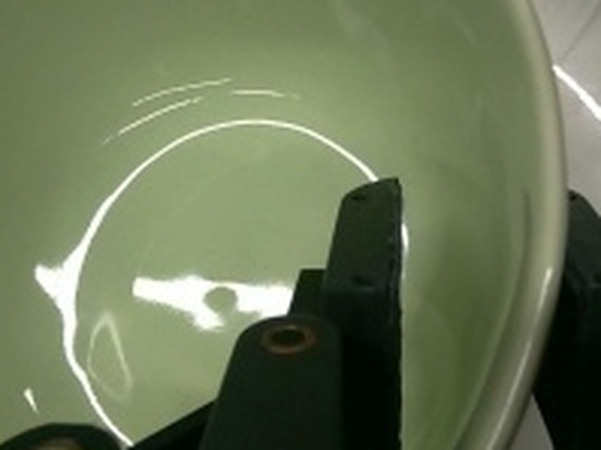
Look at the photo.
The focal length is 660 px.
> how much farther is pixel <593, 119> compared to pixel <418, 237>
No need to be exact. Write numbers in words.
Two centimetres.
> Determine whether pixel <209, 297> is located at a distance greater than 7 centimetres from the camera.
Yes.
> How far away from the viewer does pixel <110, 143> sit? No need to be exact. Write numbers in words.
Thirteen centimetres.
